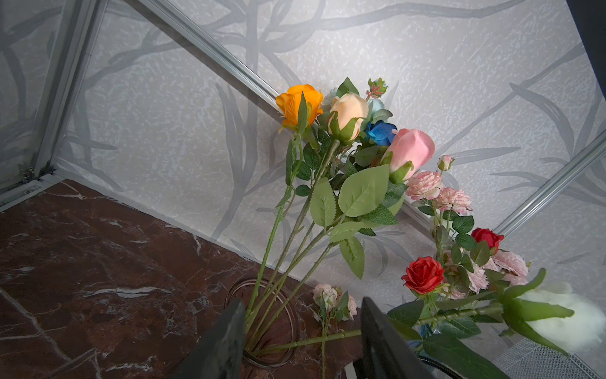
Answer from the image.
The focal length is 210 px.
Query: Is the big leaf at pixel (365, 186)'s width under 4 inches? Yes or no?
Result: yes
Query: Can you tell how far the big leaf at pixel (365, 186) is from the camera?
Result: approx. 10 inches
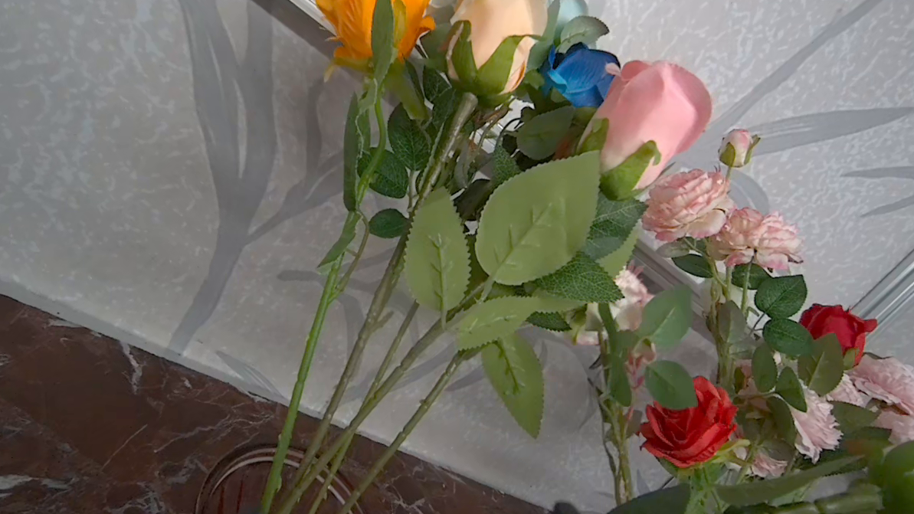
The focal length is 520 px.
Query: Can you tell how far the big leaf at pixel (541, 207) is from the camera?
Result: approx. 9 inches
